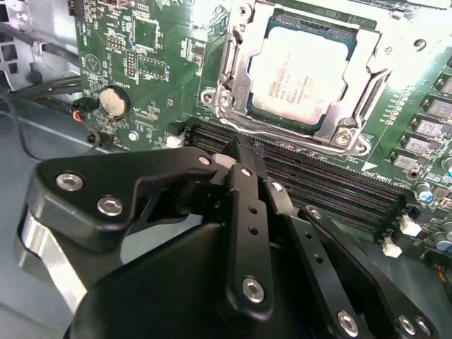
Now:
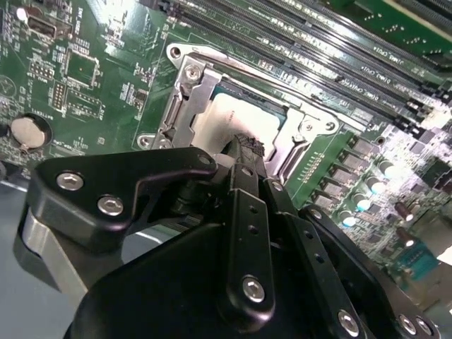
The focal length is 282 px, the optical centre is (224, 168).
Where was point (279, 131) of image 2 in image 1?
[348, 61]
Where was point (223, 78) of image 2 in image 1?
[276, 10]
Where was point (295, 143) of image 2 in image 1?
[371, 75]
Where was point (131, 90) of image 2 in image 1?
[189, 45]
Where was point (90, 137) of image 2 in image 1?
[161, 100]
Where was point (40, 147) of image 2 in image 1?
[123, 116]
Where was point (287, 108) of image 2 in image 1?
[356, 31]
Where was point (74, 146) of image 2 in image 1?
[149, 111]
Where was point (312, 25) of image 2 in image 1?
out of view
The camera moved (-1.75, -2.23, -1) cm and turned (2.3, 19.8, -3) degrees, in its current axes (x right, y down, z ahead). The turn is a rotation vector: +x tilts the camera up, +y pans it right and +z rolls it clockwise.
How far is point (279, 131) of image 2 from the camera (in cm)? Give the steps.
Match in image 1: (348, 61)
Lens distortion: small
Corrected for the turn = (348, 61) rotated by (-2.3, -19.8, 3) degrees = (247, 86)
Disparity in y = 86 - 131 = -45 px
Pixels from centre = 86 - 168 = -82 px
Depth = (focal length * move down - pixels from centre * move ahead) / disparity = (282 * (-2.23) - (-82) * (-1)) / (-45) = (-628.86 - 82) / (-45) = -710.86 / (-45) = 15.8 cm
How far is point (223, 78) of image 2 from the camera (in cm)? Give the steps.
Match in image 1: (276, 10)
Lens distortion: small
Corrected for the turn = (276, 10) rotated by (-2.3, -19.8, 3) degrees = (185, 26)
Disparity in y = 26 - 78 = -52 px
Pixels from centre = 26 - 168 = -142 px
Depth = (focal length * move down - pixels from centre * move ahead) / disparity = (282 * (-2.23) - (-142) * (-1)) / (-52) = (-628.86 - 142) / (-52) = -770.86 / (-52) = 14.8 cm
